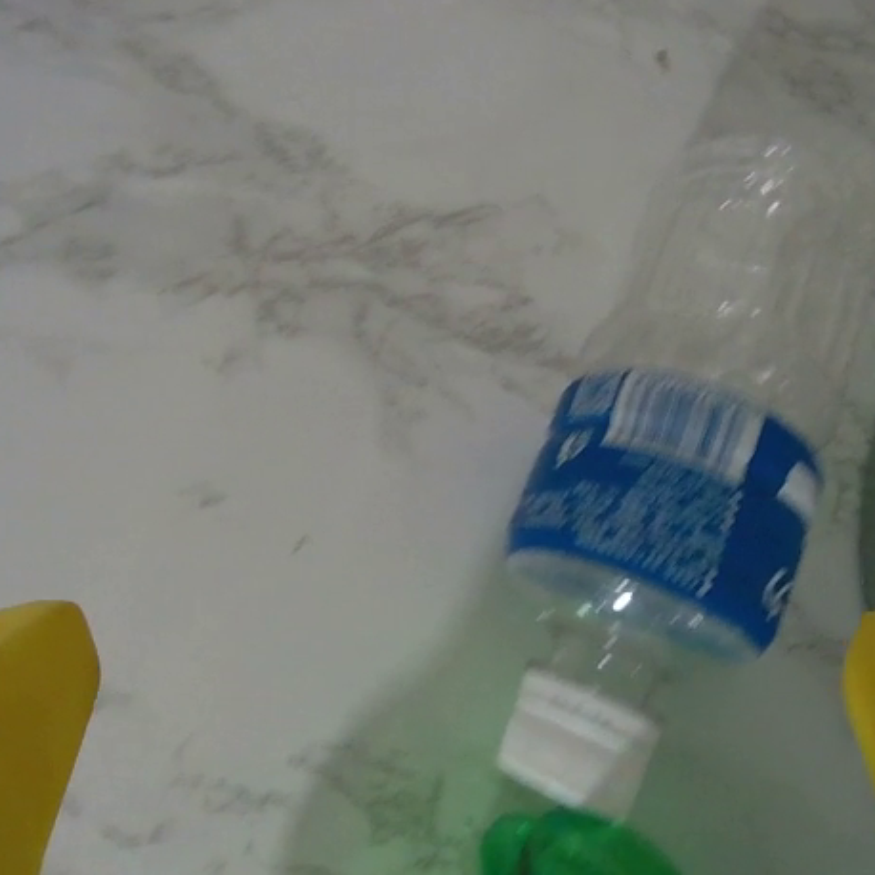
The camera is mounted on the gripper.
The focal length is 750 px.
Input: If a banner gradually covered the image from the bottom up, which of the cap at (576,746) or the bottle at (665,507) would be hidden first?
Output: The cap.
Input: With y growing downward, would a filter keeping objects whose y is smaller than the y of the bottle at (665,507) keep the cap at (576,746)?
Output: No.
